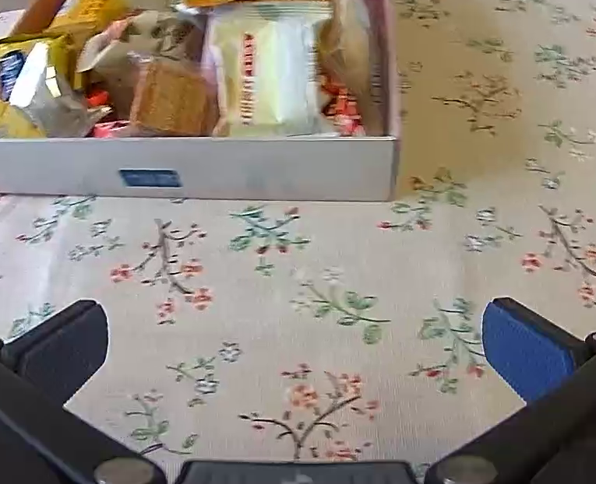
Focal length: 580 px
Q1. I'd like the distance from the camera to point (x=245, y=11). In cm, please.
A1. 28.4 cm

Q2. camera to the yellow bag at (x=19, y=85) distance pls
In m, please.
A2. 0.286 m

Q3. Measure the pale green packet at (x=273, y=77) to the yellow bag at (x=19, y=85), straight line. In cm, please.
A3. 14.3 cm

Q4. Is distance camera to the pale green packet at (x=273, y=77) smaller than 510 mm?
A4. yes

